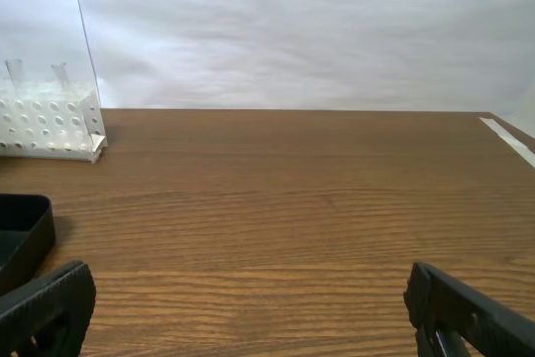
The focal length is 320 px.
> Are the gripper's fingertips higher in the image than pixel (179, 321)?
yes
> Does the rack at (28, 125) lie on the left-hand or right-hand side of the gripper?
left
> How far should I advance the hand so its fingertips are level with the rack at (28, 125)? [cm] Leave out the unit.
30.0
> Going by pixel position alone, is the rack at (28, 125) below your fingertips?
no
